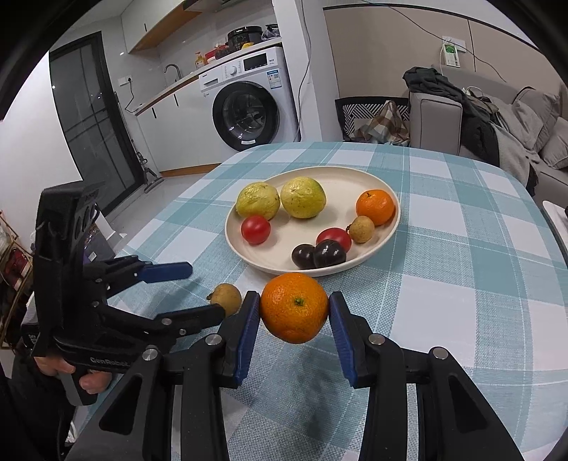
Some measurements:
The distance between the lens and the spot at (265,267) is 17.8 centimeters.
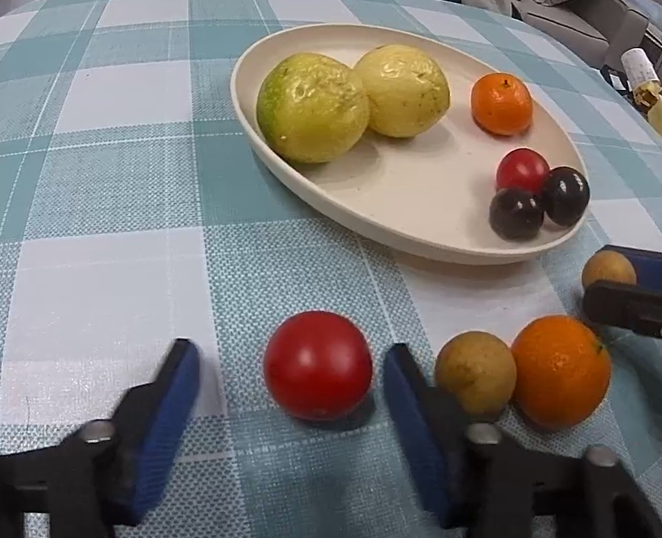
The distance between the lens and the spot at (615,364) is 16.0 centimeters.
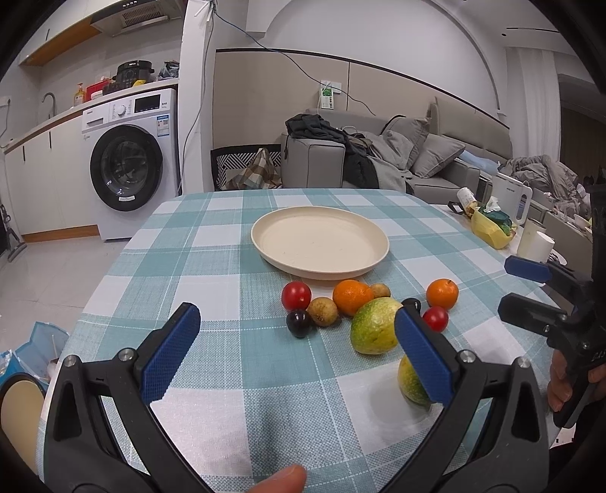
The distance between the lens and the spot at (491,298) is 23.1 centimeters.
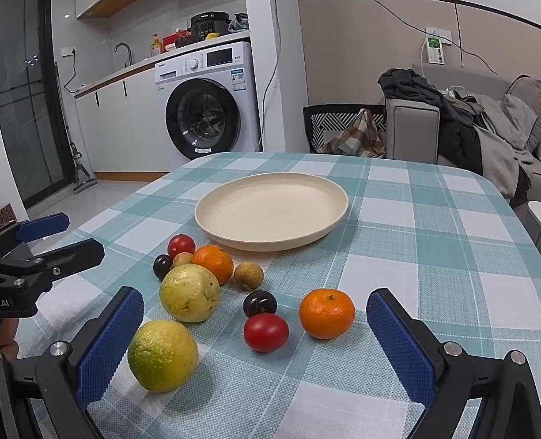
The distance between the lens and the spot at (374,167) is 49.1 centimeters.
